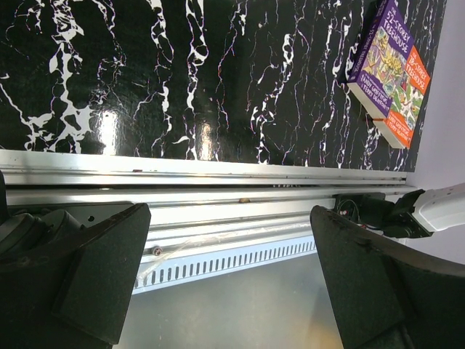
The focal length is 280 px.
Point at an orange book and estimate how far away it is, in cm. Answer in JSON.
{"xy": [396, 127], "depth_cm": 62.9}
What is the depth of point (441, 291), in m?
0.06
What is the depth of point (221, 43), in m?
0.37
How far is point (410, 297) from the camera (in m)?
0.07
